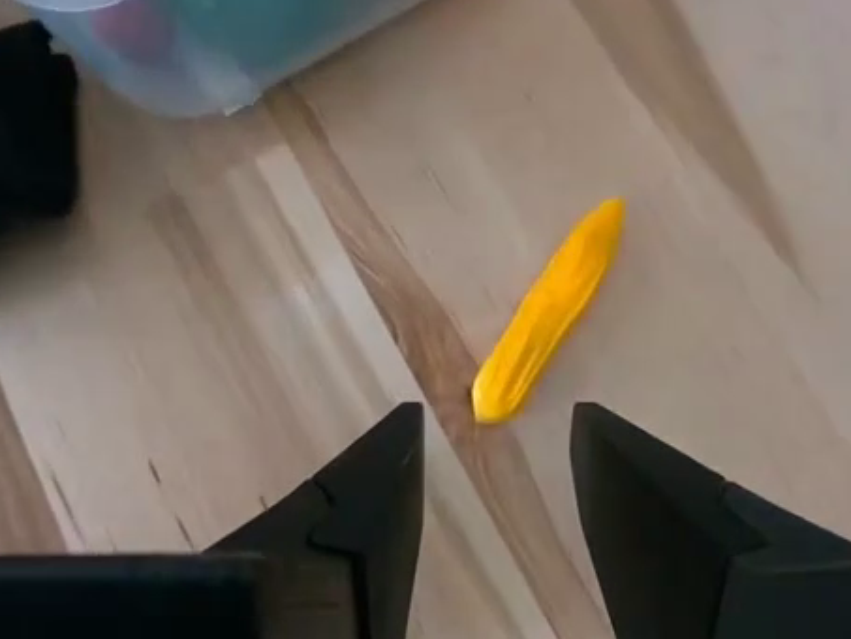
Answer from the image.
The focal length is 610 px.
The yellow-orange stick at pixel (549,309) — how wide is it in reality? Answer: 1.4 cm
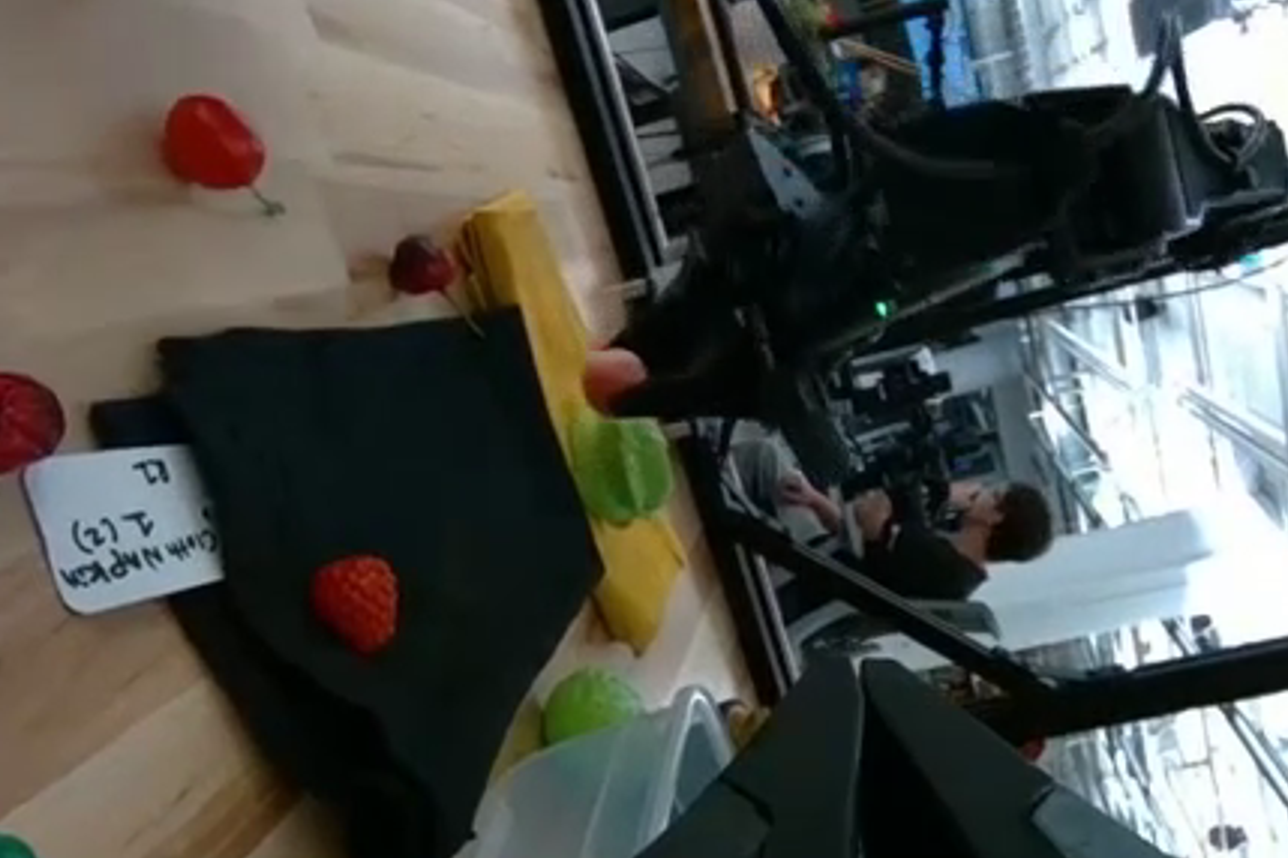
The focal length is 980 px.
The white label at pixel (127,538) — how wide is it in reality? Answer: 4.0 cm
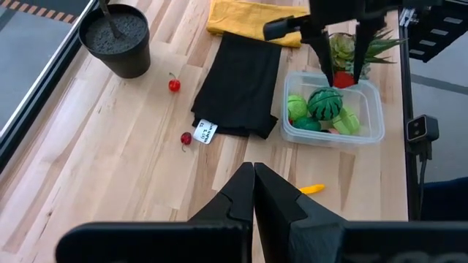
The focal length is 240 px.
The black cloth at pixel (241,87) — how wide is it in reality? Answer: 14.5 cm
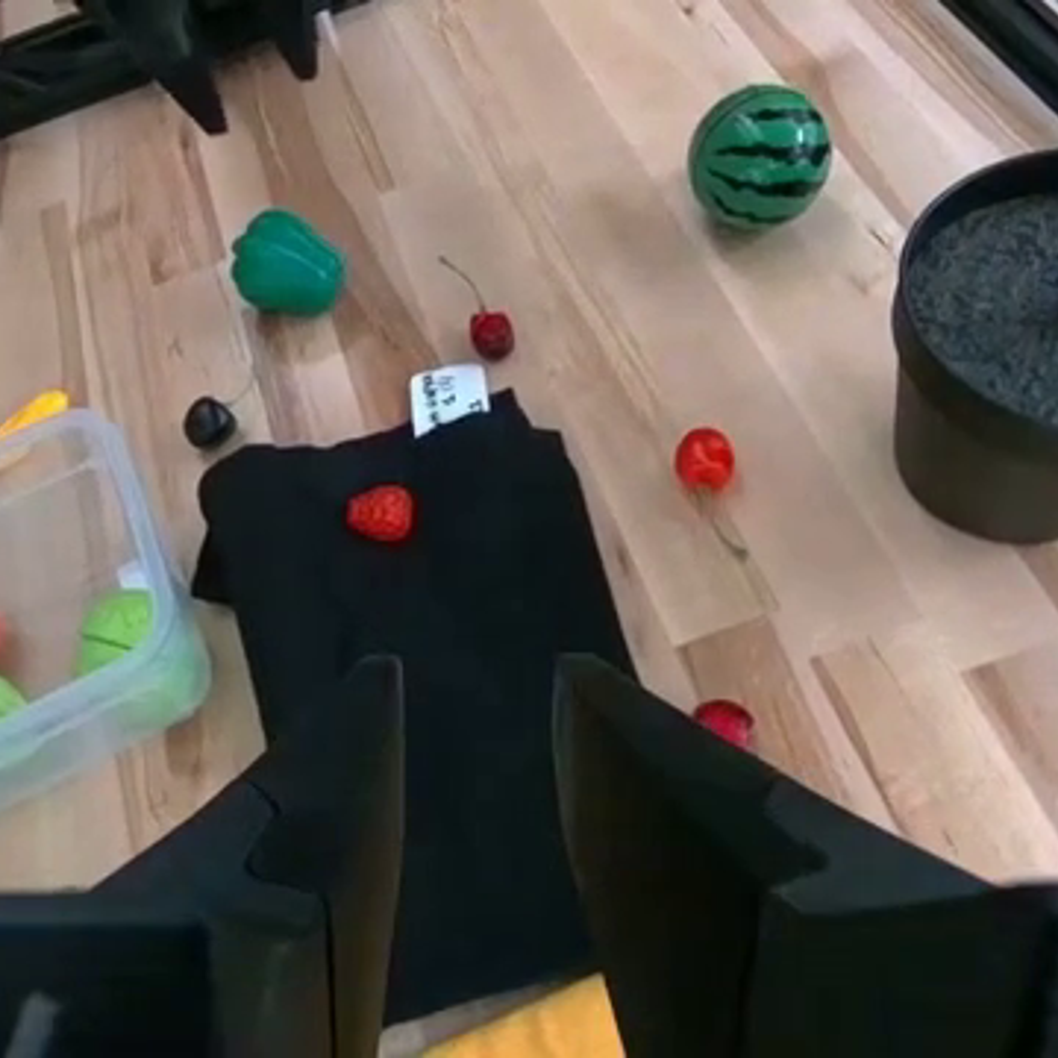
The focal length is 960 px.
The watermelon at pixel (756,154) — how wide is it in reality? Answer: 6.0 cm
